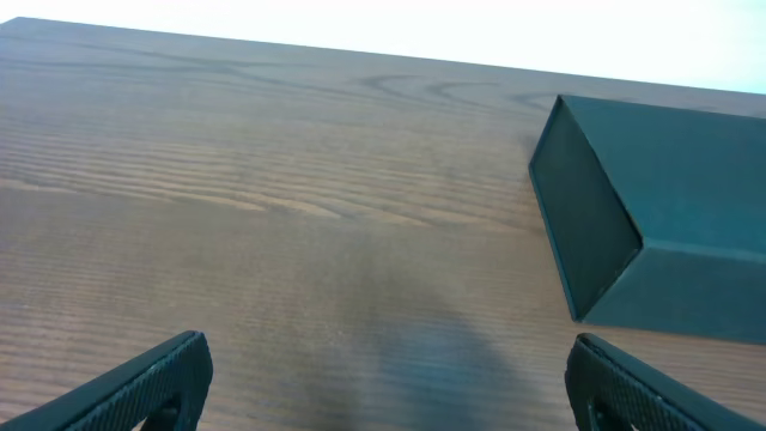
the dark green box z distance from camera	8.7 inches
